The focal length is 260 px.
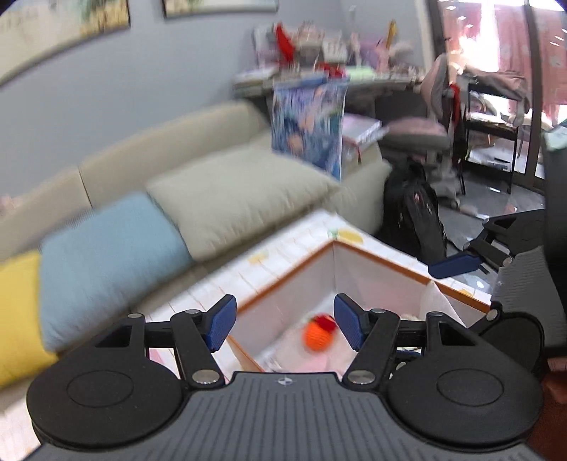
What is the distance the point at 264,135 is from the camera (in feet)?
4.369

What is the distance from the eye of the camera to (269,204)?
622 millimetres

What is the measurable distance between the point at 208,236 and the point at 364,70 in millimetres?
1343

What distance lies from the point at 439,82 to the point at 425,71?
67.1 centimetres

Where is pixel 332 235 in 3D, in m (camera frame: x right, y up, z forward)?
(0.111, 0.004, 0.610)

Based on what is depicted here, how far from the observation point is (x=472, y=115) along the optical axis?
1311 millimetres

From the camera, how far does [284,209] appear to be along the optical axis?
64.5 centimetres

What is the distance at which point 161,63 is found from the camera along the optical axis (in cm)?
105.7

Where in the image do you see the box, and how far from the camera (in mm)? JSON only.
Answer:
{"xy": [383, 262], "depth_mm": 340}

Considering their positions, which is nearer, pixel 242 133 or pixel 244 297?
pixel 244 297

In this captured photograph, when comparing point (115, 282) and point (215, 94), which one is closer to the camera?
point (115, 282)

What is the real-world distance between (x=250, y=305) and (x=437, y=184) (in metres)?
1.429

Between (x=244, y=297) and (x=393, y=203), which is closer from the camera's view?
(x=244, y=297)

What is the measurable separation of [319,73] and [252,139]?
0.500 metres

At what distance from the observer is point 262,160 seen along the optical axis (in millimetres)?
781

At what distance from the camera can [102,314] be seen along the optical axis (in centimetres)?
43.8

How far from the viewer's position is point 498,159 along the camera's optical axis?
1.440 m

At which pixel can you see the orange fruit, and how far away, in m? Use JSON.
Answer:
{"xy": [317, 337], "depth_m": 0.333}

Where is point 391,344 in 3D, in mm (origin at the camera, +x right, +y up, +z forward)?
(34, -34, 74)
